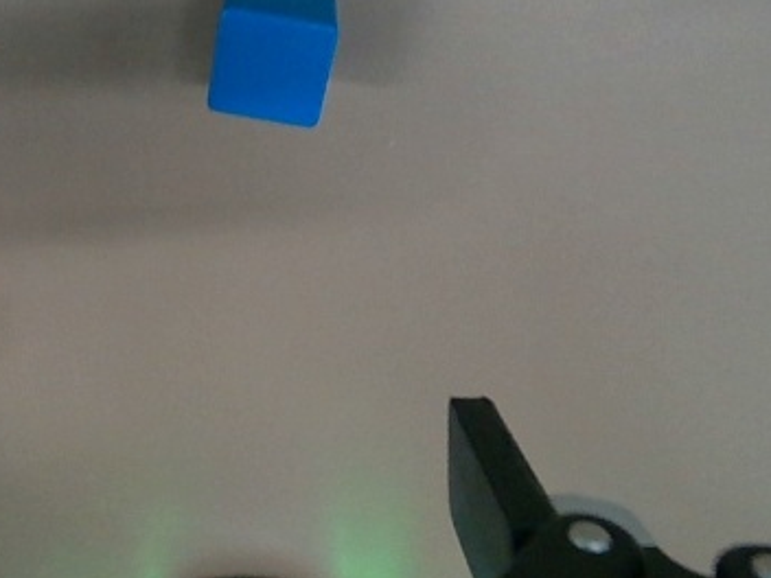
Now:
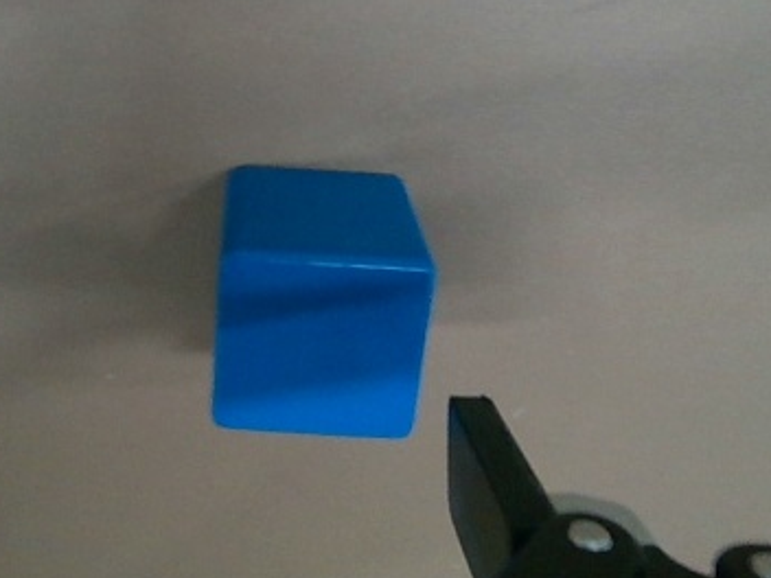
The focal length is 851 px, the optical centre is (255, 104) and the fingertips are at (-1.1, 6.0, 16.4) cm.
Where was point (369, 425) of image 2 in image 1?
[294, 118]
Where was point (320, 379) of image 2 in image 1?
[270, 87]
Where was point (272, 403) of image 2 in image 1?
[243, 98]
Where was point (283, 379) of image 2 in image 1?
[249, 84]
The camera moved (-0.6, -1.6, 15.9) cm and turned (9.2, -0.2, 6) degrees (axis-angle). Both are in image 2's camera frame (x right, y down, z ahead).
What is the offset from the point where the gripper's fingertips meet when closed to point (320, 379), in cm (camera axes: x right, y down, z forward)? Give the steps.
Same point in image 1: (270, 87)
Lens distortion: small
With the camera's turn undone = (270, 87) rotated by (-9.2, 0.2, -6) degrees = (278, 223)
Shift in y = 223 - 379 = -156 px
Pixels from centre = 223 - 104 = 119 px
Depth = (focal length * move down - pixels from centre * move ahead) / shift = (851 * (-1.6) - 119 * 15.9) / (-156) = (-1361.6 - 1892.1) / (-156) = -3253.7 / (-156) = 20.9 cm
Right of the camera = (x - centre x) * depth / focal length = (320 - 255) * 20.9 / 851 = 1.6 cm
Down from the camera = (y - centre y) * depth / focal length = (379 - 104) * 20.9 / 851 = 6.8 cm
From the fingertips = (right, down, depth) - fingertips = (1.6, 6.8, 20.9) - (-1.1, 6.0, 16.4) = (2.7, 0.8, 4.5) cm
Between the fingers? no
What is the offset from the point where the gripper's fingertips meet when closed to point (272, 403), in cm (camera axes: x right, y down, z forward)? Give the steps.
Same point in image 1: (243, 98)
Lens distortion: small
With the camera's turn undone = (243, 98) rotated by (-9.2, 0.2, -6) degrees = (252, 237)
Shift in y = 237 - 403 = -166 px
Pixels from centre = 237 - 104 = 133 px
Depth = (focal length * move down - pixels from centre * move ahead) / shift = (851 * (-1.6) - 133 * 15.9) / (-166) = (-1361.6 - 2114.7) / (-166) = -3476.3 / (-166) = 20.9 cm
Right of the camera = (x - centre x) * depth / focal length = (272 - 255) * 20.9 / 851 = 0.4 cm
Down from the camera = (y - centre y) * depth / focal length = (403 - 104) * 20.9 / 851 = 7.3 cm
From the fingertips = (right, down, depth) - fingertips = (0.4, 7.3, 20.9) - (-1.1, 6.0, 16.4) = (1.5, 1.3, 4.5) cm
Between the fingers? no
